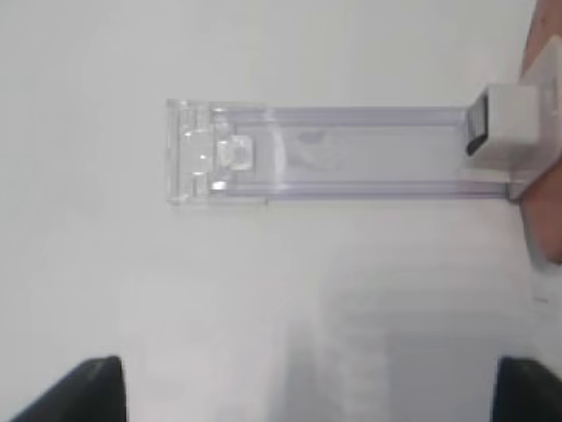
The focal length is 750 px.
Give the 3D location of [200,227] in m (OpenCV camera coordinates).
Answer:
(-0.029, 0.006, 0.278)

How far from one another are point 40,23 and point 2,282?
100 mm

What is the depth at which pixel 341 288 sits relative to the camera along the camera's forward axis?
0.893ft

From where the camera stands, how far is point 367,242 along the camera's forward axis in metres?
0.275

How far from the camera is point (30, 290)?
27.6 cm

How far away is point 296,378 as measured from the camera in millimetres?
267

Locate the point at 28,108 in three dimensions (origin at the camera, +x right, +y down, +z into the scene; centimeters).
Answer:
(-9.5, -3.9, 28.9)

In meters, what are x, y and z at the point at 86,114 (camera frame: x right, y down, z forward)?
(-0.073, -0.036, 0.287)

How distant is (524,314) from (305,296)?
79 mm

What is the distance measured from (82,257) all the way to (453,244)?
135 millimetres

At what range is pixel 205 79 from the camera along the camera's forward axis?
0.947 feet

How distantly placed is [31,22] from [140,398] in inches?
5.85

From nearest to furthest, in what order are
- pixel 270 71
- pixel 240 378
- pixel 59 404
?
pixel 59 404 → pixel 240 378 → pixel 270 71

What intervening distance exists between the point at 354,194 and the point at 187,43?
8.7 centimetres

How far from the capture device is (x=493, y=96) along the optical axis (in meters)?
0.241

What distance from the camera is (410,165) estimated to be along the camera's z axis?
0.279 metres

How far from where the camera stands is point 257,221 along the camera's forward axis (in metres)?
0.278

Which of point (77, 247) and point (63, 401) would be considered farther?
point (77, 247)

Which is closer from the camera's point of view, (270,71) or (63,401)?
(63,401)

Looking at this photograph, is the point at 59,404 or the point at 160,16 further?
the point at 160,16

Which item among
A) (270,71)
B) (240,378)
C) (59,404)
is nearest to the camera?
(59,404)

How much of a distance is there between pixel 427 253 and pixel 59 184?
13.8 cm

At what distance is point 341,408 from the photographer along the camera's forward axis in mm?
264
